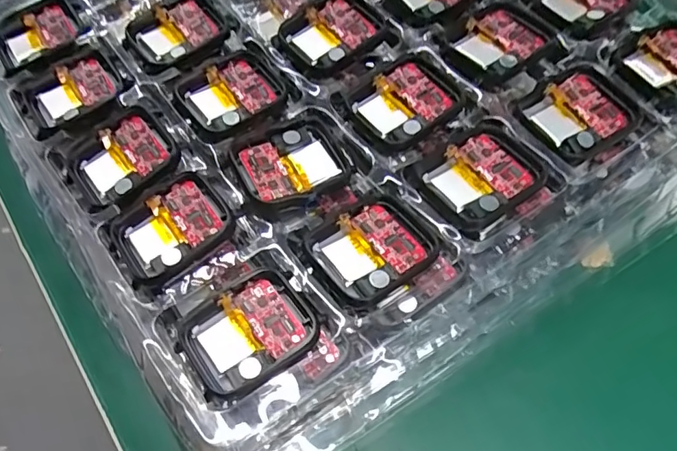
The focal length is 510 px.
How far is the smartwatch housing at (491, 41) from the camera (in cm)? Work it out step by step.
Edges: (464, 78), (543, 25)
Real span ≈ 4.3 cm
Span in the image = √((543 − 464)² + (78 − 25)²) = 95 px
Distance from the camera = focal length × real span / span in the image = 510 × 4.3 / 95 = 23.1 cm
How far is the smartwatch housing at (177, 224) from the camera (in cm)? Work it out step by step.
Edges: (122, 263), (217, 197)
Real span ≈ 4.5 cm
Span in the image = √((217 − 122)² + (263 − 197)²) = 116 px
Distance from the camera = focal length × real span / span in the image = 510 × 4.5 / 116 = 19.8 cm
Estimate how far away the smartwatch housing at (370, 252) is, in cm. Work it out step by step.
Edges: (322, 283), (414, 216)
Real span ≈ 4.3 cm
Span in the image = √((414 − 322)² + (283 − 216)²) = 114 px
Distance from the camera = focal length × real span / span in the image = 510 × 4.3 / 114 = 19.2 cm
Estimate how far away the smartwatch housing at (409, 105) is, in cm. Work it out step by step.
Edges: (359, 135), (447, 76)
Real span ≈ 4.5 cm
Span in the image = √((447 − 359)² + (135 − 76)²) = 106 px
Distance from the camera = focal length × real span / span in the image = 510 × 4.5 / 106 = 21.7 cm
